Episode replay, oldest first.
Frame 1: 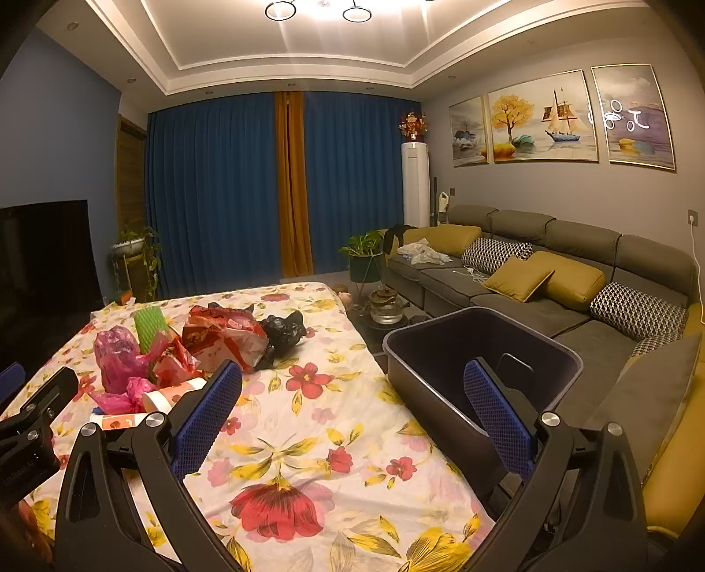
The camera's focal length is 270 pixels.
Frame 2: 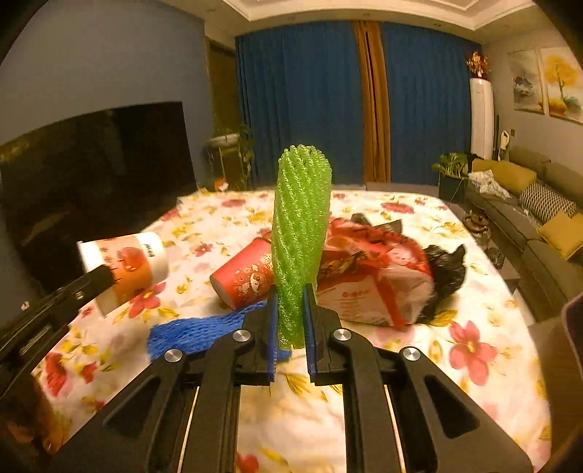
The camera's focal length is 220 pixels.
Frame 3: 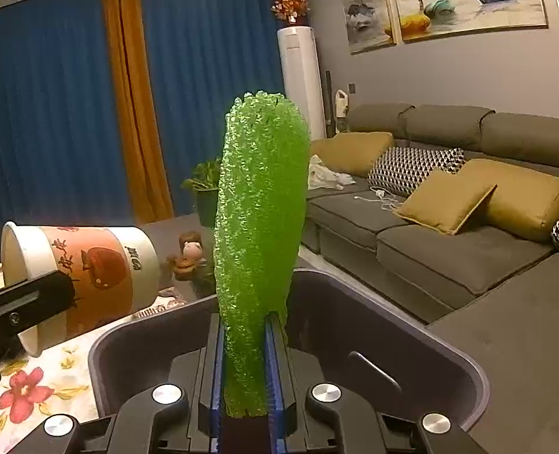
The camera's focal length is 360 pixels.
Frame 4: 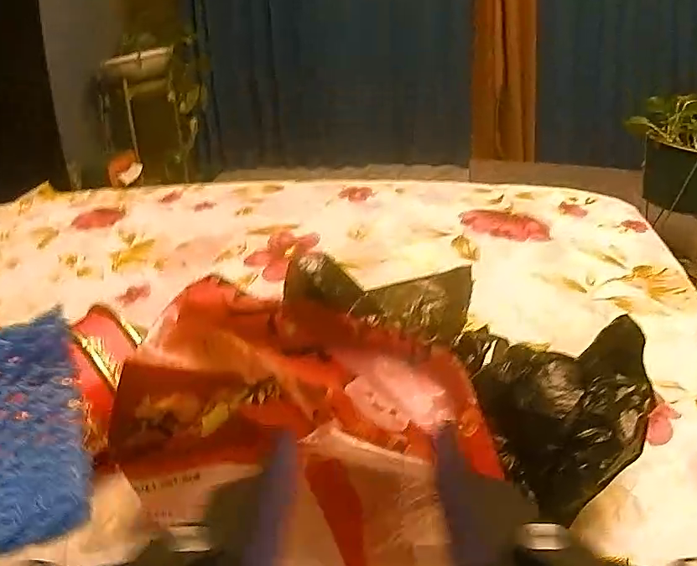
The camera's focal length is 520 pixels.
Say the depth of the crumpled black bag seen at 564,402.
0.16 meters
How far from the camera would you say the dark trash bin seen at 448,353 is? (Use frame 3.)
0.23 meters
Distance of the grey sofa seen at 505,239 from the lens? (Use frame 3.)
1.31 meters
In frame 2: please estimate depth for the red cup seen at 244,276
0.25 meters
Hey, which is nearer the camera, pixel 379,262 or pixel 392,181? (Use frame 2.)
pixel 379,262
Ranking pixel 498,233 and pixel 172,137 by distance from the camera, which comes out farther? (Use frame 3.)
pixel 172,137
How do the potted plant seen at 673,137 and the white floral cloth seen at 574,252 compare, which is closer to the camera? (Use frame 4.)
the white floral cloth
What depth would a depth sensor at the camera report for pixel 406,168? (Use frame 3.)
1.99 meters
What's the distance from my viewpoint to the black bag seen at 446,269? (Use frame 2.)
0.21 meters
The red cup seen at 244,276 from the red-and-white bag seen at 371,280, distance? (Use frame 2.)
0.14 meters
